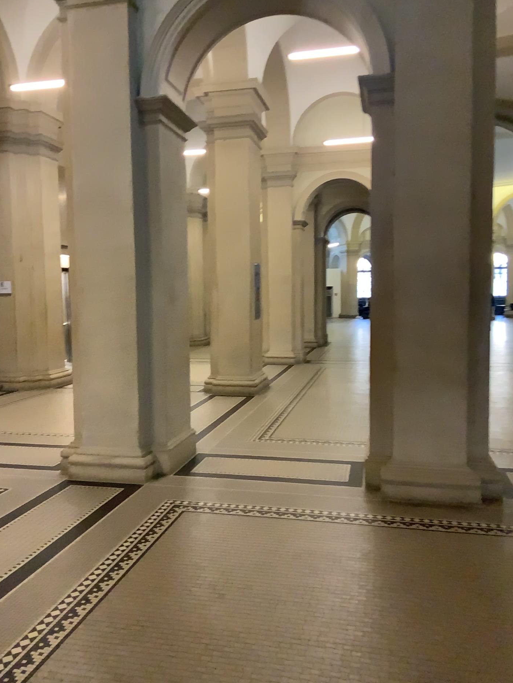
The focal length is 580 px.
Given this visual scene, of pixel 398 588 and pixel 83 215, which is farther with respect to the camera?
pixel 83 215

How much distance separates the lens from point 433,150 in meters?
4.22

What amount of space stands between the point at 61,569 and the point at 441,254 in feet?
10.7

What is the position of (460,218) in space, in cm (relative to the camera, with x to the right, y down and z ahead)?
(150, -90, 426)

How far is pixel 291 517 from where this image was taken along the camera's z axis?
4034mm

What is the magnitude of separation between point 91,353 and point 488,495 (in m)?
3.33

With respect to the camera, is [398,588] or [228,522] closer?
[398,588]

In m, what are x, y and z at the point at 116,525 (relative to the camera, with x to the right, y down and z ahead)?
(-0.94, 1.23, 3.90)

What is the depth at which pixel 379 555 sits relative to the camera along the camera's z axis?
3.45 m

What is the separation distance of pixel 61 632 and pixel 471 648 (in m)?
1.85

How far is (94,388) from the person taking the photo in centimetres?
498

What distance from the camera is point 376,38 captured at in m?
4.34

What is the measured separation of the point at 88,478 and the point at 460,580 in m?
3.01

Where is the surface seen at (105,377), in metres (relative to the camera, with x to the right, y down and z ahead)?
(-1.29, 0.31, 4.96)

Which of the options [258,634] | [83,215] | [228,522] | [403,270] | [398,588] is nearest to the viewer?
[258,634]

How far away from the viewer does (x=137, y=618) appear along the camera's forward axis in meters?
2.81

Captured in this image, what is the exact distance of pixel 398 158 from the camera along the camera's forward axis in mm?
4286

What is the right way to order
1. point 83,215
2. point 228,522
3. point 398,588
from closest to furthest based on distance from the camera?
point 398,588, point 228,522, point 83,215

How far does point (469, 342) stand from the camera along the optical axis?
4397 millimetres

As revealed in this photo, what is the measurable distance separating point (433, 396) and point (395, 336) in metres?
0.53

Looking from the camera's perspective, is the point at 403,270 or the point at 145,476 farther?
the point at 145,476

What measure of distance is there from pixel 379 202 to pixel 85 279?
2477 mm

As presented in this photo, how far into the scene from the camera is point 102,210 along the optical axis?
15.9ft
